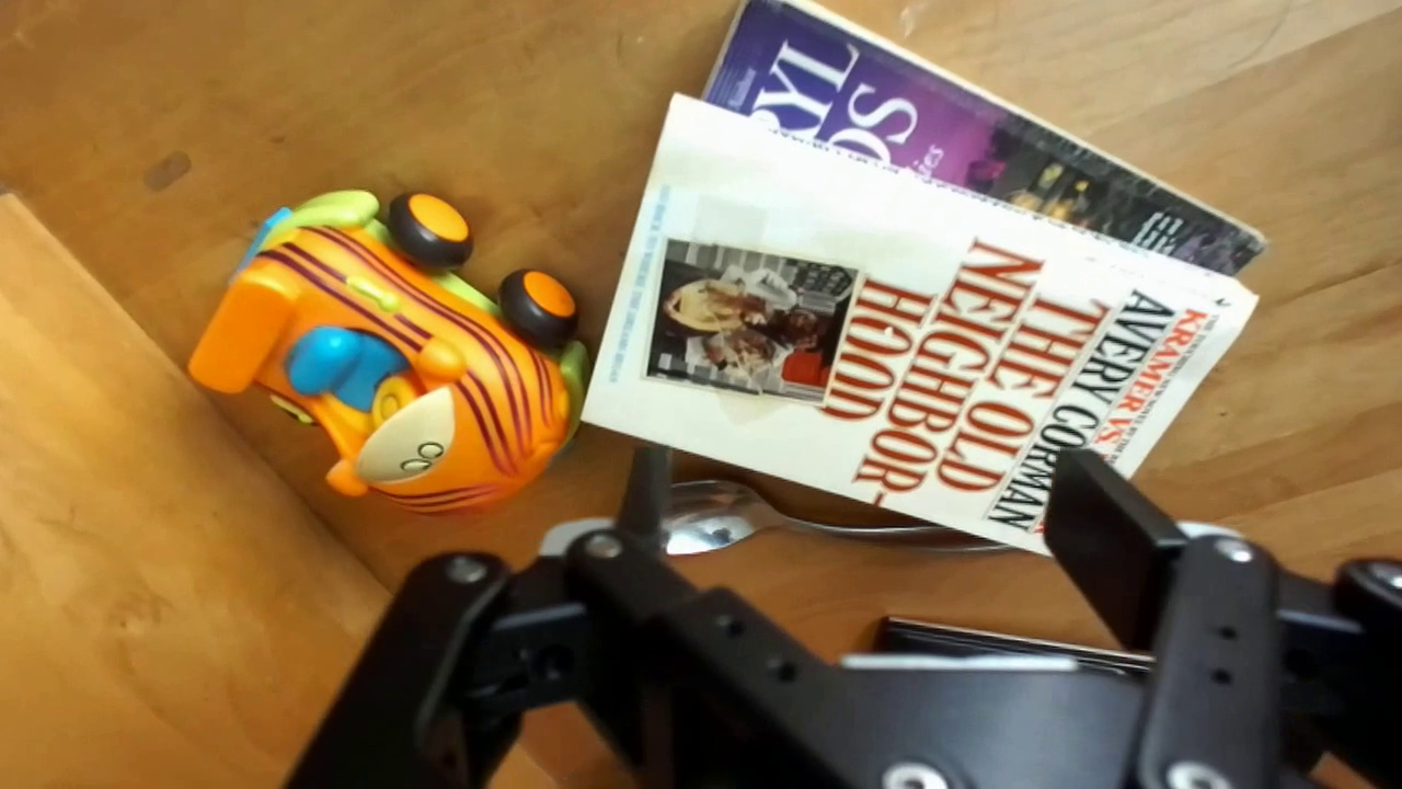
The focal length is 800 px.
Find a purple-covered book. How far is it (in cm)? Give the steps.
Position in the image: (811, 75)
Opposite edges: (727, 39), (1263, 249)
Size in the image = √((1263 − 727)² + (249 − 39)²) = 576 px
True size ≈ 16.9 cm
Distance from the camera = focal length × true size / size in the image = 800 × 16.9 / 576 = 23.5 cm
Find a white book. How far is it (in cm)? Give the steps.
Position in the image: (878, 335)
Opposite edges: (627, 256), (1168, 423)
Size in the image = √((1168 − 627)² + (423 − 256)²) = 566 px
True size ≈ 17.8 cm
Distance from the camera = focal length × true size / size in the image = 800 × 17.8 / 566 = 25.2 cm
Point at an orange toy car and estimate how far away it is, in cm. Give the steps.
Position in the image: (435, 376)
Opposite edges: (251, 248), (551, 458)
Size in the image = √((551 − 251)² + (458 − 248)²) = 366 px
True size ≈ 11.4 cm
Distance from the camera = focal length × true size / size in the image = 800 × 11.4 / 366 = 24.9 cm
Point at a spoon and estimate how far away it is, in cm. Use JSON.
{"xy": [717, 511], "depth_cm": 32.7}
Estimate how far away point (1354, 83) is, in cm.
24.1
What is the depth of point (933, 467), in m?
0.268
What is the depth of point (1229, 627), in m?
0.093
